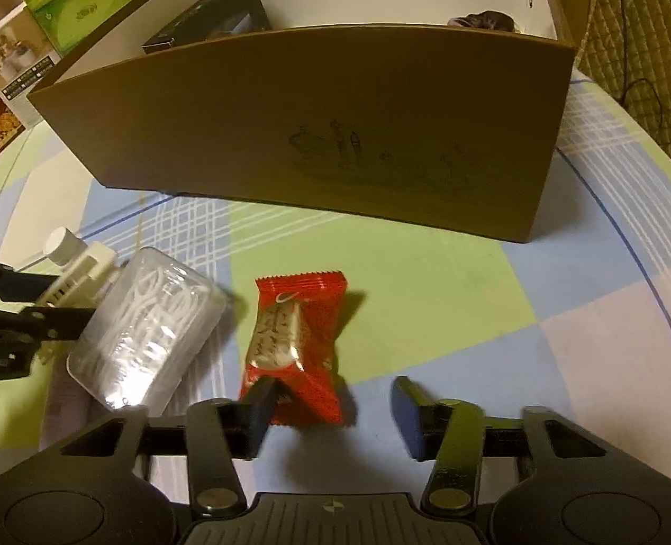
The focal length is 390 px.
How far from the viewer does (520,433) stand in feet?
0.26

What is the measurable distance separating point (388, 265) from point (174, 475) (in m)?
0.15

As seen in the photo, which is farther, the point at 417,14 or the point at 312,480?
the point at 417,14

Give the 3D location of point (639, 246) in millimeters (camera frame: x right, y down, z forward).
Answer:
(171, -17, 174)

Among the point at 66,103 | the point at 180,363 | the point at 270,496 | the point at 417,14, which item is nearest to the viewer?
the point at 270,496

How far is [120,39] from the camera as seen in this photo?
0.892 ft

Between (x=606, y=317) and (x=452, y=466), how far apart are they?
0.15 m

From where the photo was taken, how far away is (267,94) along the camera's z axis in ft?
0.53

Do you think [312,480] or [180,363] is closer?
[312,480]

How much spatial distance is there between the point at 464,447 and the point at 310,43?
13.8 centimetres

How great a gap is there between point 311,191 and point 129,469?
182 mm

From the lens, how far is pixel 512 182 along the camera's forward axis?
0.16m

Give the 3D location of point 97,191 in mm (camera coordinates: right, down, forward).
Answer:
(-217, -76, 309)

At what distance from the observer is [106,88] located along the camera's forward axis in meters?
0.18

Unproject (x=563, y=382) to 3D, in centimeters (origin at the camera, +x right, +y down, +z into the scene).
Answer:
(10.3, 4.8, 15.2)

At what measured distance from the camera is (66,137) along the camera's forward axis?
245mm

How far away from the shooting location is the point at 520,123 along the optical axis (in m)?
0.13

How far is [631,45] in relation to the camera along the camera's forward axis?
48.5cm

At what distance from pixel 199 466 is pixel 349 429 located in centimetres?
11.0

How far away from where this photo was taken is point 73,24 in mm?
362

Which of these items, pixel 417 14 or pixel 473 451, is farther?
pixel 417 14

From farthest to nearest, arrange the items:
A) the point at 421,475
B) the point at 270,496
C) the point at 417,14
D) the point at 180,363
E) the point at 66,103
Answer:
the point at 417,14 > the point at 66,103 > the point at 180,363 > the point at 421,475 > the point at 270,496

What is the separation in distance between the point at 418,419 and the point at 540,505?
0.05 meters
